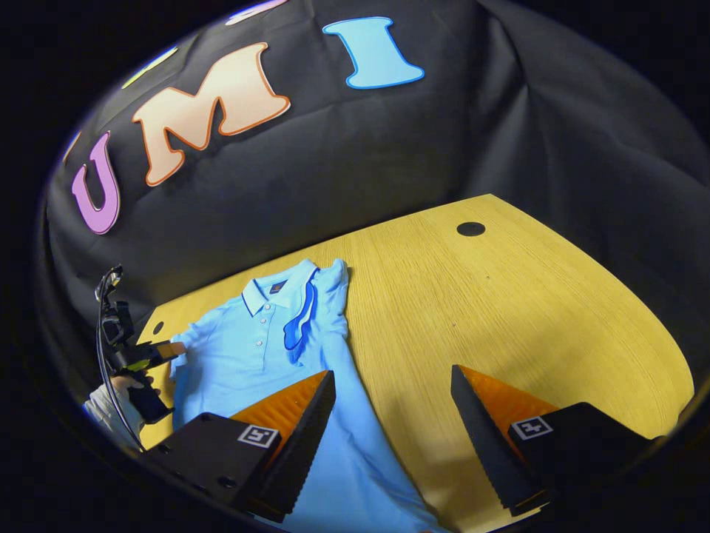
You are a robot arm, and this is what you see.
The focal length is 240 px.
The camera is separated from the shirt at (241, 363) by 30.8 cm.
From the shirt at (241, 363) to the spot at (251, 246) it is 32.4 cm.
As far as I can tell, the spot at (565, 316) is 19.1 cm from the camera.
The picture puts the spot at (393, 353) at a depth of 25.2 cm.
